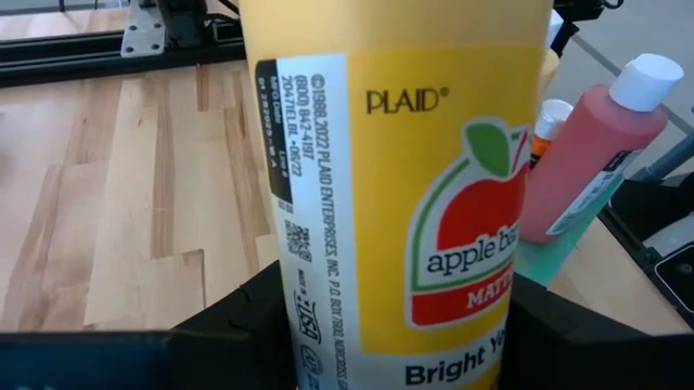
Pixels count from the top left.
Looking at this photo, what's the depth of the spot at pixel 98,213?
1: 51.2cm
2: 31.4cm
2
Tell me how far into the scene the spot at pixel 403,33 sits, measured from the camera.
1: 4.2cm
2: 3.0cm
1
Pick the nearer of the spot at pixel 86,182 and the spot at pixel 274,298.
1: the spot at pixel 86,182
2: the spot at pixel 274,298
2
